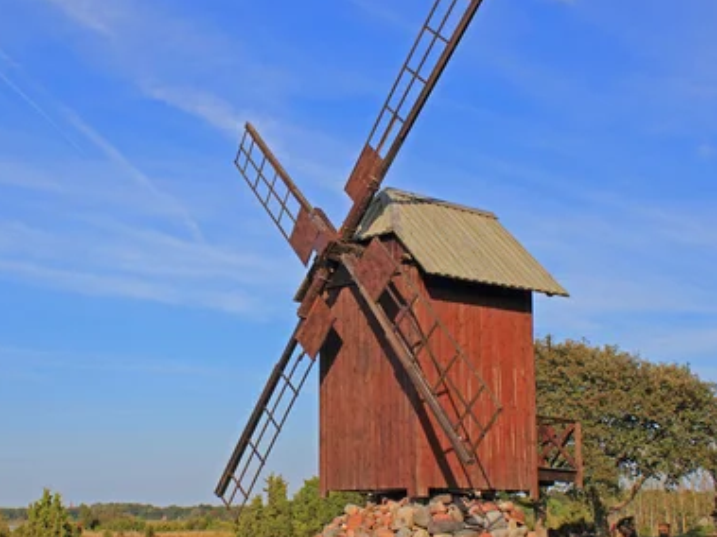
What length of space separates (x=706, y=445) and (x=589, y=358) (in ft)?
17.6

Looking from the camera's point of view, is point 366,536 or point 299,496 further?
point 299,496

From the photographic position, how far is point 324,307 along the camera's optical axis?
20.9 metres

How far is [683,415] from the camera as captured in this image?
37609 mm

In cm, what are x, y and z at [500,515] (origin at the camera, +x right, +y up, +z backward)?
(276, -483, -1911)

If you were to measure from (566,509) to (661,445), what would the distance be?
10.4 meters

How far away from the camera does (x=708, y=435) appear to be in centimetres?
3771

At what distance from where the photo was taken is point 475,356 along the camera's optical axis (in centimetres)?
2009

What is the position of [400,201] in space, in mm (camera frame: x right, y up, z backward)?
(885, 1436, -20989)

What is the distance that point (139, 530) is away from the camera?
45.7 m

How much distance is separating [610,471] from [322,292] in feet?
65.2

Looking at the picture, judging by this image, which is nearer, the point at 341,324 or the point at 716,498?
the point at 341,324

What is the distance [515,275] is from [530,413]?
9.73 ft

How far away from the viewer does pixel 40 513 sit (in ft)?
103

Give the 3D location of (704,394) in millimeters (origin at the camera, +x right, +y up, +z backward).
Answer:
(13107, -4785, -37637)

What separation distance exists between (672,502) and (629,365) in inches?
922

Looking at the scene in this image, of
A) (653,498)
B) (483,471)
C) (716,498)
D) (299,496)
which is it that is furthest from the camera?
(653,498)

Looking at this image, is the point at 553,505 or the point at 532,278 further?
the point at 553,505

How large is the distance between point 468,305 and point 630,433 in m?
19.8

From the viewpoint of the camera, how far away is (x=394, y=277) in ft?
63.7

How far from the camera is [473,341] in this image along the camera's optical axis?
20137mm

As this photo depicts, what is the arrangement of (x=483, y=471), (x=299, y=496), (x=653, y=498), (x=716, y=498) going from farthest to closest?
(x=653, y=498) > (x=716, y=498) > (x=299, y=496) > (x=483, y=471)

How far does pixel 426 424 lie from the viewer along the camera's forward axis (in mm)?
18953
